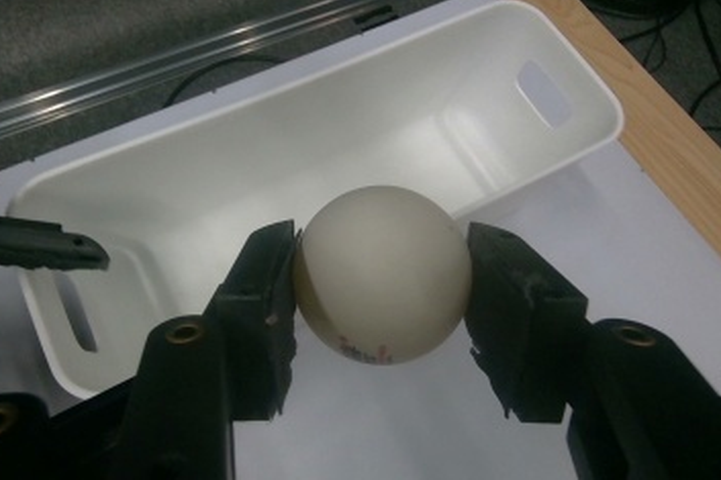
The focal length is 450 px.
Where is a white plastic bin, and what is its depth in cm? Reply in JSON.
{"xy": [446, 107], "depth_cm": 31.2}
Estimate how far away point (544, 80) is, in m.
0.347
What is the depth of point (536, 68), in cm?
35.0
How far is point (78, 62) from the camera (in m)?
1.122
